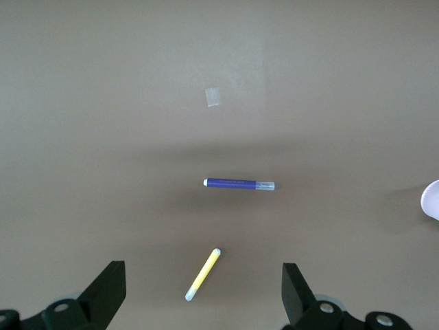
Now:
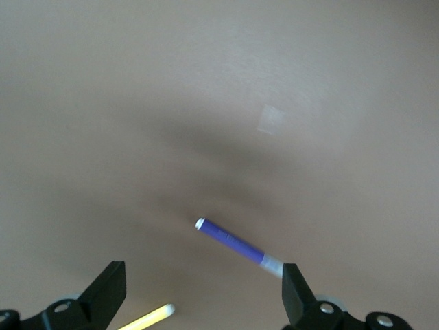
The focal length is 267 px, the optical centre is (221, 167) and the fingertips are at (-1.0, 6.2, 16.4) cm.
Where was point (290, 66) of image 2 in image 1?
[207, 59]
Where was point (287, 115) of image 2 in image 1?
[220, 88]
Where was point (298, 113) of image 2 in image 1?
[226, 84]
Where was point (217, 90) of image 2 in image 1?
[173, 96]
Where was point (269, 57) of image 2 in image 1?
[192, 61]
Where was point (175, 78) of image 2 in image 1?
[146, 102]
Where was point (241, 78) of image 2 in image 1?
[183, 81]
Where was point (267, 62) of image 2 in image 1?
[193, 64]
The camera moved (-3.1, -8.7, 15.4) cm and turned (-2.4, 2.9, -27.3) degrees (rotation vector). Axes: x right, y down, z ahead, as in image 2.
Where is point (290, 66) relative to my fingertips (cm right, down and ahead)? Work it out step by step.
Match in image 1: (207, 59)
Lens distortion: small
Corrected for the turn = (207, 59) rotated by (2.4, -2.9, 27.3) degrees = (248, 49)
Disparity in x = 248 - 290 = -42 px
Pixels from centre = 248 - 221 = 27 px
Depth = (focal length * move right - pixels from centre * move ahead) / disparity = (267 * (-3.1) - 27 * 15.4) / (-42) = (-827.7 - 415.8) / (-42) = -1243.5 / (-42) = 29.6 cm
Right of the camera ≈ 7.7 cm
Down from the camera ≈ -11.3 cm
From the fingertips = (right, down, depth) - fingertips = (7.7, -11.3, 29.6) - (-1.0, 6.2, 16.4) = (8.7, -17.5, 13.2) cm
Between the fingers? no
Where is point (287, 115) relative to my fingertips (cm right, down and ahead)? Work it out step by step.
Match in image 1: (220, 88)
Lens distortion: small
Corrected for the turn = (220, 88) rotated by (2.4, -2.9, 27.3) degrees = (246, 82)
Disparity in x = 246 - 287 = -41 px
Pixels from centre = 246 - 221 = 25 px
Depth = (focal length * move right - pixels from centre * move ahead) / disparity = (267 * (-3.1) - 25 * 15.4) / (-41) = (-827.7 - 385) / (-41) = -1212.7 / (-41) = 29.6 cm
Right of the camera ≈ 7.3 cm
Down from the camera ≈ -5.9 cm
From the fingertips = (right, down, depth) - fingertips = (7.3, -5.9, 29.6) - (-1.0, 6.2, 16.4) = (8.3, -12.1, 13.2) cm
Between the fingers? no
